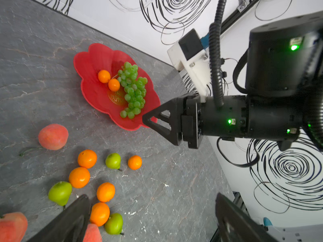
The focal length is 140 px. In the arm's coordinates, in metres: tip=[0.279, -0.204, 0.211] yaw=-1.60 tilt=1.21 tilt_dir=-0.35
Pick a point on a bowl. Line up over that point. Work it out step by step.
Bowl: at (95, 60)
Going straight down, the gripper lands at: (70, 217)
Gap right in the picture ≈ -0.055 m (as if seen from straight overhead; perspective puts the point's pixel right of the landing spot)
Gap up in the picture ≈ 0.326 m
Picture right, in the arm's axes = (cos(yaw), sin(yaw)) = (cos(-1.60), sin(-1.60)) = (-0.029, -1.000)
Picture up, in the arm's axes = (-sin(yaw), cos(yaw)) = (1.000, -0.029)
Move = gap right × picture right + gap up × picture up = -0.055 × (-0.029, -1.000) + 0.326 × (1.000, -0.029) = (0.328, 0.046) m
Target = tip + move = (0.279, -0.204) + (0.328, 0.046) = (0.607, -0.158) m
Distance to move = √(0.328² + 0.046²) = 0.331 m
Lined up before moving (within 0.02 m)? 0.331 ≥ 0.02, so no
